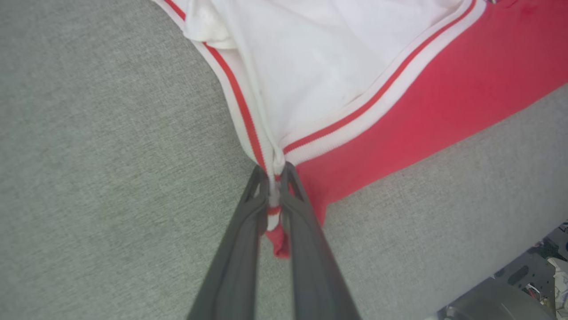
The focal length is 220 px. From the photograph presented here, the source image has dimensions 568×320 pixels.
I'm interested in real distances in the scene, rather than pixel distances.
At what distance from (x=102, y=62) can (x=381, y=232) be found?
0.660ft

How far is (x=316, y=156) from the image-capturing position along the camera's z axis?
0.13 m

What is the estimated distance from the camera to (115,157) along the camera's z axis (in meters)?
0.12

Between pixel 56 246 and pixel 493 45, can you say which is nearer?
pixel 56 246

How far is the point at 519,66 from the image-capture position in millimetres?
143

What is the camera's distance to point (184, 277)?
12.7 centimetres

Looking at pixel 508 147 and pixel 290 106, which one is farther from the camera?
pixel 508 147

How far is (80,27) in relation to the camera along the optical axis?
4.66 inches

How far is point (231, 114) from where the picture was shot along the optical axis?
0.401 ft

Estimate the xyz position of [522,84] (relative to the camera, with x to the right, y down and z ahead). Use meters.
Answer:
(0.172, -0.049, 0.145)

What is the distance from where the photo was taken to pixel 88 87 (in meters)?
0.12

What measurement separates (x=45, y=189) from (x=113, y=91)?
70 mm

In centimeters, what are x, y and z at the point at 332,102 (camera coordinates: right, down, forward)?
(2.9, -3.0, 12.9)

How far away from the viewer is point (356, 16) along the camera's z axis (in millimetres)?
130

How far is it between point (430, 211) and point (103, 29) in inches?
9.35

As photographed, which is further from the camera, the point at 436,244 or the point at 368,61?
the point at 436,244

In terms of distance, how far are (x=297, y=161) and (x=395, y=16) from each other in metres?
0.11

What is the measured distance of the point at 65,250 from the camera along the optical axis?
0.390 feet

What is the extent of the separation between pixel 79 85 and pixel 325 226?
0.553 feet

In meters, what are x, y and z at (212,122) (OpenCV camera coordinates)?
(-0.041, -0.018, 0.125)

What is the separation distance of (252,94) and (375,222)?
114 millimetres
